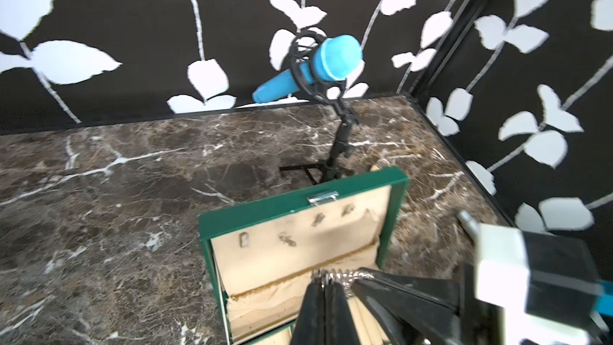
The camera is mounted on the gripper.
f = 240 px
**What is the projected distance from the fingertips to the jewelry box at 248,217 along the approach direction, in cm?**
Projected onto the approach axis, the distance from the fingertips to the jewelry box at 248,217 comes to 10.8 cm.

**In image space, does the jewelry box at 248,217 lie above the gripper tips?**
Yes.

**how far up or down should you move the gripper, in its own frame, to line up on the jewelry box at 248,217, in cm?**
The gripper's vertical error to the jewelry box at 248,217, expressed in its own frame, is 5.4 cm down.

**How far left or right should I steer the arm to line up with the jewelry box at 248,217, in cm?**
Compared with the fingertips, the jewelry box at 248,217 sits off to the side by 7.0 cm left.

